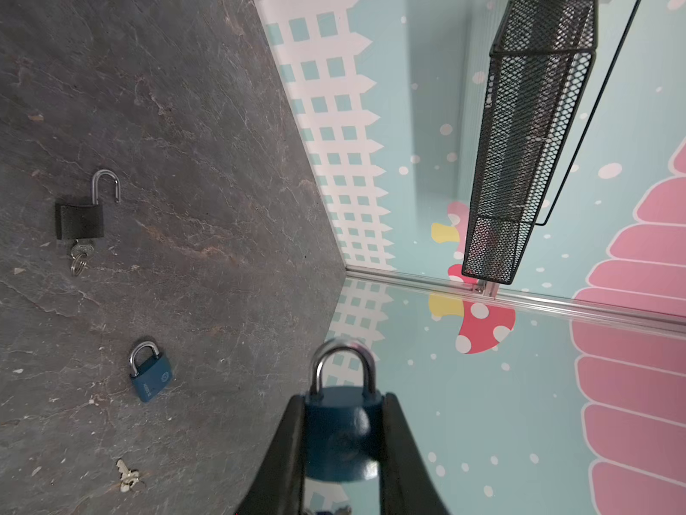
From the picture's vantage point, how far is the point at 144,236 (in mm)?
308

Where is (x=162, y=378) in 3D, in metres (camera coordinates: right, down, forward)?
(-0.211, 0.132, 0.337)

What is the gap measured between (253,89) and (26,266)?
0.342 m

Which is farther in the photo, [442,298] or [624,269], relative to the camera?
[442,298]

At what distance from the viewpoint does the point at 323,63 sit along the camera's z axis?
49.6 centimetres

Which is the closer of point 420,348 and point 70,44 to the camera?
point 70,44

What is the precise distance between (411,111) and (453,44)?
11.5 centimetres

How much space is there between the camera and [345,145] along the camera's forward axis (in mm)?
616

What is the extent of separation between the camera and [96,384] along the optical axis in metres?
0.284

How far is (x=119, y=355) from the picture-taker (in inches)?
11.87

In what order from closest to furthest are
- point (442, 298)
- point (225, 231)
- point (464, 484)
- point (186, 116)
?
point (186, 116)
point (225, 231)
point (464, 484)
point (442, 298)

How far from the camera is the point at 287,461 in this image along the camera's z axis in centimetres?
6.7

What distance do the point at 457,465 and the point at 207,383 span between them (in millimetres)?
570

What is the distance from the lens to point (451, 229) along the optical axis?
72.0cm

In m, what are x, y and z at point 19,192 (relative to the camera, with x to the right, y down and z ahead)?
(-0.248, -0.046, 0.214)

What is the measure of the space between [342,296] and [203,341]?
58.7cm

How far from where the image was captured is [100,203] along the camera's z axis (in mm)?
266
